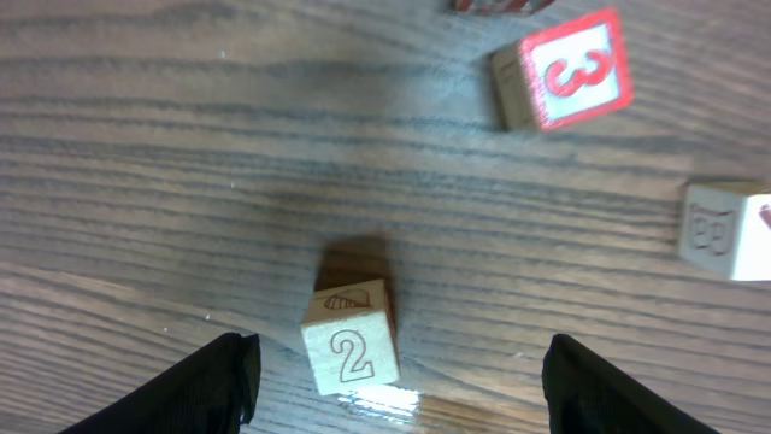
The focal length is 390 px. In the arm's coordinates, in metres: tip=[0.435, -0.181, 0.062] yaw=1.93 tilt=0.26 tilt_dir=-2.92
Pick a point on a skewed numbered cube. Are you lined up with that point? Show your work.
Skewed numbered cube: at (563, 77)
Where the gripper would land: (378, 266)
Error right in the image ≈ 0.055 m
Error up in the image ≈ 0.071 m
Image right, in the arm's axes = (cos(yaw), sin(yaw)) = (cos(1.93), sin(1.93)) = (-0.352, 0.936)
Image up, in the arm's axes = (-sin(yaw), cos(yaw)) = (-0.936, -0.352)
Move = error right * image right + error up * image up = 0.055 * (-0.352, 0.936) + 0.071 * (-0.936, -0.352) = (-0.086, 0.026) m
New position = tip + move = (0.435, -0.181) + (-0.086, 0.026) = (0.349, -0.155) m
Distance to move = sqrt((-0.086)^2 + 0.026^2) = 0.090 m
Lined up (within 0.02 m)? 0.090 >= 0.02, so no
